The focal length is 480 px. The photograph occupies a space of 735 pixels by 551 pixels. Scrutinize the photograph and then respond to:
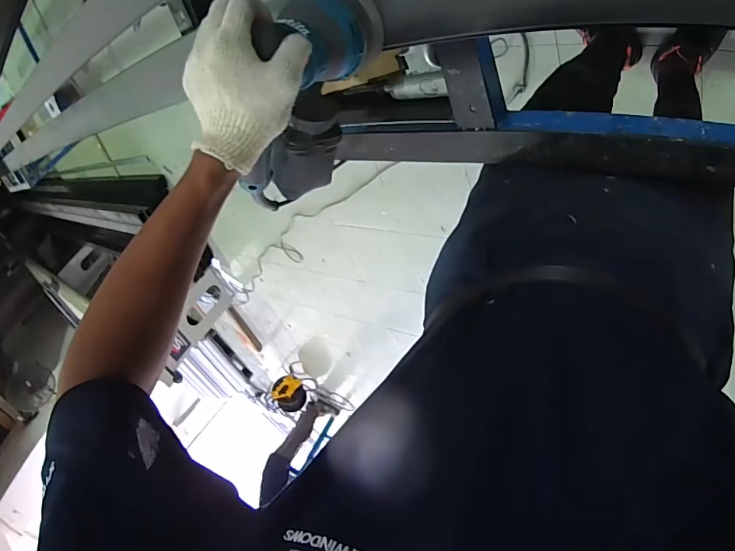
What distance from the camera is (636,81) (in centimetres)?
94.9

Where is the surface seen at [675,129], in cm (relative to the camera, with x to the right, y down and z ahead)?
(32.0, -15.5, 41.0)

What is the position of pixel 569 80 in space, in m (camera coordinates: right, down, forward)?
(0.310, -0.309, 0.657)

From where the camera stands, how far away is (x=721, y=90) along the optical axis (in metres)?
0.896

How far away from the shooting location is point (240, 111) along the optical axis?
0.363 metres

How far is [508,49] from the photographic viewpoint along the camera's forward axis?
3.751 feet

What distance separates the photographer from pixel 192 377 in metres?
4.708

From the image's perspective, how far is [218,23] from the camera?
34.2cm

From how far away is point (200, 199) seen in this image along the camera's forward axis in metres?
0.361

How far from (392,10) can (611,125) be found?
264 mm

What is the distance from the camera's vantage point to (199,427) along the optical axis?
16.831 ft

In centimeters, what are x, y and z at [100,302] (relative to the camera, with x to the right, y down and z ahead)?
(-19.8, 2.1, 31.4)

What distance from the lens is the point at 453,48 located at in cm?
48.4
